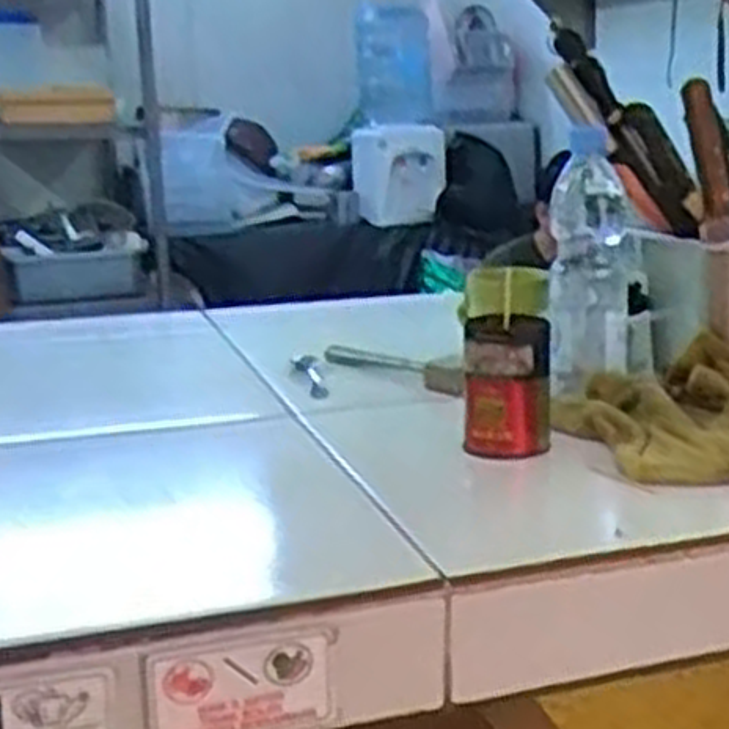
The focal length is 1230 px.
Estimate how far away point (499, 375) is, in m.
0.908
